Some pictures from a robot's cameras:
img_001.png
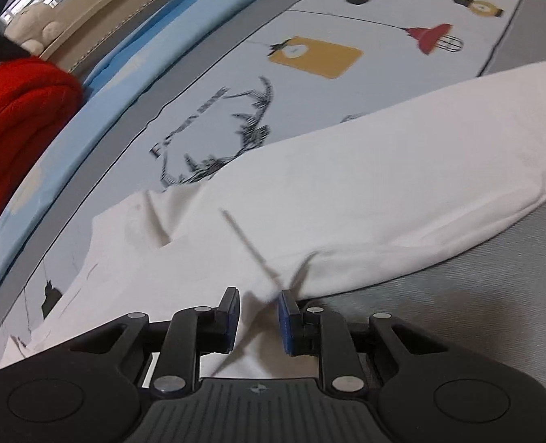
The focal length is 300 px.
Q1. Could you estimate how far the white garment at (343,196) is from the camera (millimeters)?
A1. Around 215 mm

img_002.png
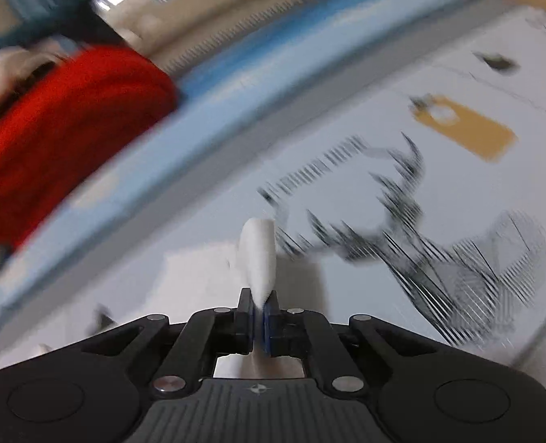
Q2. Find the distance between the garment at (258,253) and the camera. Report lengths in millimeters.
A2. Around 163 mm

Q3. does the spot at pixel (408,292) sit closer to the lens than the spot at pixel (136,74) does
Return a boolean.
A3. True

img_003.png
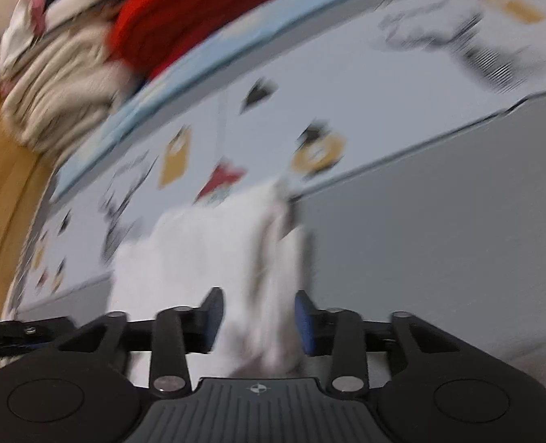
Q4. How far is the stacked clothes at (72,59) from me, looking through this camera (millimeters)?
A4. Around 692 mm

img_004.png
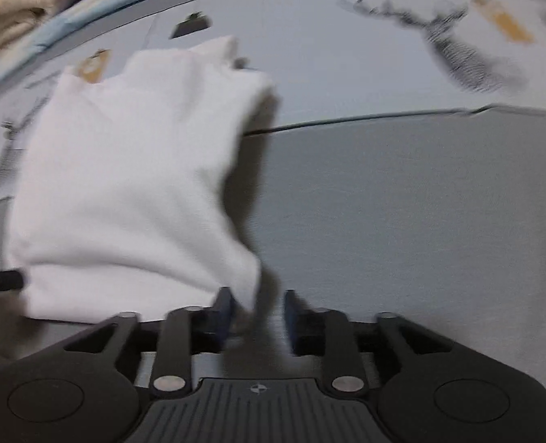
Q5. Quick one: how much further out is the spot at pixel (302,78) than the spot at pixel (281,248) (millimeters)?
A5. Around 57 mm

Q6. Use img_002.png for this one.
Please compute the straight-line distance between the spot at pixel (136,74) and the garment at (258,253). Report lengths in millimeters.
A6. Around 510 mm

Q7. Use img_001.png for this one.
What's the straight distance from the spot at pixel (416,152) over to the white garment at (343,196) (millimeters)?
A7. Around 69 mm

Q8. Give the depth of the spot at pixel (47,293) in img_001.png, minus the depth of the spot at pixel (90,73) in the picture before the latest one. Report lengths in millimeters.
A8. -409 mm

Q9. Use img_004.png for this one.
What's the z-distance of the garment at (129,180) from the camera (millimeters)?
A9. Around 177 mm

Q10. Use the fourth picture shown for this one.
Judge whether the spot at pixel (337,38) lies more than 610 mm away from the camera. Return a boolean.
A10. False

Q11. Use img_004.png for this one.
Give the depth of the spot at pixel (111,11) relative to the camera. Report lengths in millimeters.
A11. Around 439 mm

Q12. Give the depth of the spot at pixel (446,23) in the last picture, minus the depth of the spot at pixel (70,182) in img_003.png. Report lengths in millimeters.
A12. -524 mm

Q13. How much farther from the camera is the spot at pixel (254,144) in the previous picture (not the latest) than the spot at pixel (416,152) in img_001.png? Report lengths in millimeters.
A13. 173 mm

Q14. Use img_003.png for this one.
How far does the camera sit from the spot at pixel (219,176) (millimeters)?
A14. Around 390 mm

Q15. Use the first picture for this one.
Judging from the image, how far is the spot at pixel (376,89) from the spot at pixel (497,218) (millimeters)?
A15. Around 160 mm

